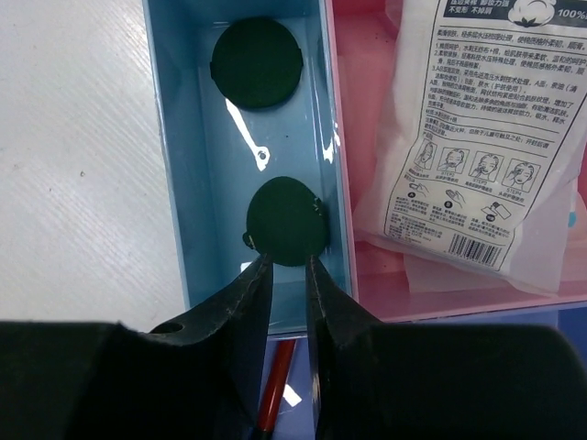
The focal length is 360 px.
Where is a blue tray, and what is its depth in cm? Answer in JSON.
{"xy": [165, 137], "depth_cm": 14.9}
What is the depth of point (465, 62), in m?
0.12
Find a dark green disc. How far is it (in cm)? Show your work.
Pixel: (286, 220)
Endpoints: (252, 199), (325, 246)
Span in pixels = √((325 − 252)² + (246 − 199)²) = 87 px
Actual span ≈ 5.0 cm
Distance from the camera = focal length × actual span ÷ span in pixels = 360 × 5.0 ÷ 87 = 20.7 cm
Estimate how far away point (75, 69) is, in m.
0.21
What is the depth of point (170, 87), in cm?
15.9
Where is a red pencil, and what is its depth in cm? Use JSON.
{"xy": [278, 385], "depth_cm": 22.4}
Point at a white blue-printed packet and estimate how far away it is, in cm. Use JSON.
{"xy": [477, 137], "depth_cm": 13.3}
